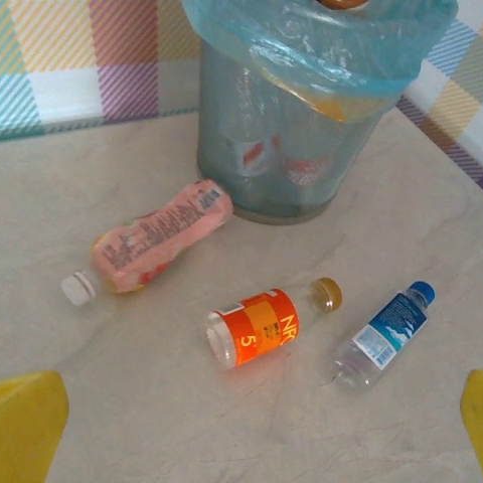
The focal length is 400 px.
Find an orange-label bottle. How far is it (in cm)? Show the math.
Location: (263, 322)
Opposite edges: (250, 298), (270, 349)
Size in the image = sqrt((270 - 250)**2 + (349 - 298)**2) = 55 px
Real size ~ 5.4 cm
Depth = focal length * real size / size in the image = 400 * 5.4 / 55 = 39.3 cm
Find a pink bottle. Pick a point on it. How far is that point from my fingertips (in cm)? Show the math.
Where the fingertips would meet: pixel (264, 392), depth ~ 9.3 cm
Pink bottle: pixel (136, 251), depth ~ 40.1 cm
Ahead = object depth - fingertip depth = 40.1 - 9.3 = 30.8 cm
Right of the fingertips ~ -12.7 cm
Down from the fingertips ~ -2.7 cm
Straight-line distance = sqrt(ahead**2 + right**2 + down**2) = sqrt(30.8**2 + (-12.7)**2 + (-2.7)**2) = 33.4 cm
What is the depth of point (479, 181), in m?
0.768
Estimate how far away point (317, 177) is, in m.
0.473
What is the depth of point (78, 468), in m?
0.331
